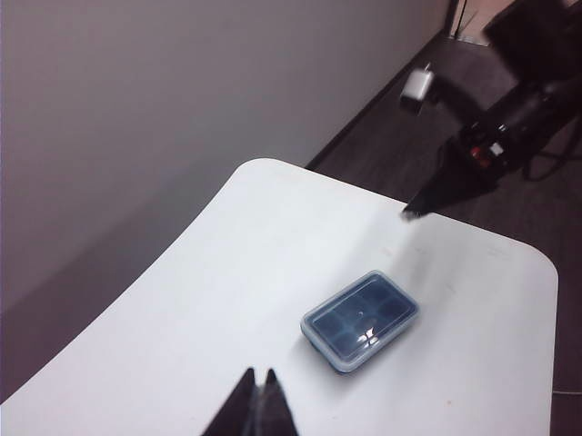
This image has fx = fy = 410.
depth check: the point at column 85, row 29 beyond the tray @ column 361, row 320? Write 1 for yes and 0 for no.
1
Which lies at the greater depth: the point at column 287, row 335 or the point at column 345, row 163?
point at column 345, row 163
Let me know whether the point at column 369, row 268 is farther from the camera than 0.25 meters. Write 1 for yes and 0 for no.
1
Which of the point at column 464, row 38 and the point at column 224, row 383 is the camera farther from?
point at column 464, row 38
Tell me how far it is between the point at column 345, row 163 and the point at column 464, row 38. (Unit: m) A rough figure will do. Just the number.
1.75
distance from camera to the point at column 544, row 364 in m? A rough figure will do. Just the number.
0.42
